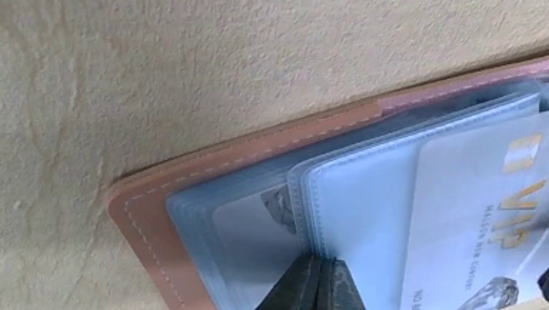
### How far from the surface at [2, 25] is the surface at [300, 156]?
roughly 5.9 centimetres

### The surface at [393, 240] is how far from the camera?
roughly 14.8 centimetres

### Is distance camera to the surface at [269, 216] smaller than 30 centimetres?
yes

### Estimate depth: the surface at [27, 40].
roughly 9.9 centimetres

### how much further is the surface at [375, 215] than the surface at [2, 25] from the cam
roughly 4.3 centimetres

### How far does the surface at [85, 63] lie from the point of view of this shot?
roughly 10.4 centimetres

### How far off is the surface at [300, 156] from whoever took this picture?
roughly 12.9 centimetres

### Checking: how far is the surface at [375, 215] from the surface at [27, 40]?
roughly 7.9 centimetres

